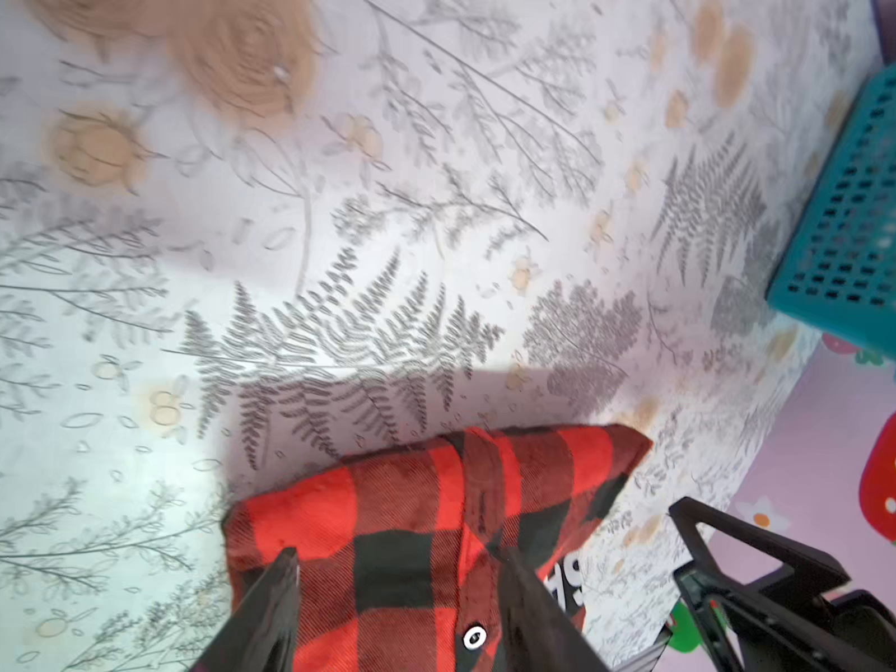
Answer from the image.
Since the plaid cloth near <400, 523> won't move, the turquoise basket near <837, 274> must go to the left in the image to meet it.
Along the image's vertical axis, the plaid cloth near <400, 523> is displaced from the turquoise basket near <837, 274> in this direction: down.
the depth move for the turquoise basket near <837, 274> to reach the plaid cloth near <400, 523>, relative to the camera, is closer
